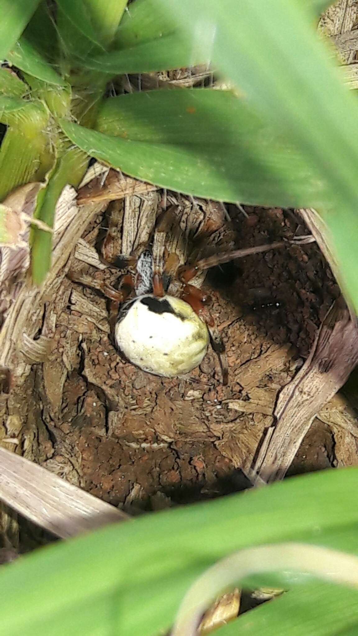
So how far away from us is the narrow green leaf @ 198,146 in this picture?
A: 1.9 inches B: 2.8 inches C: 6.3 inches D: 4.2 inches
B
Which lies at a shorter distance from the camera: the spot at 160,116 or the spot at 48,374?
A: the spot at 48,374 B: the spot at 160,116
B
From the camera, how far is the spider @ 163,305?
A: 2.8 inches B: 4.0 inches C: 1.9 inches D: 5.9 inches
B
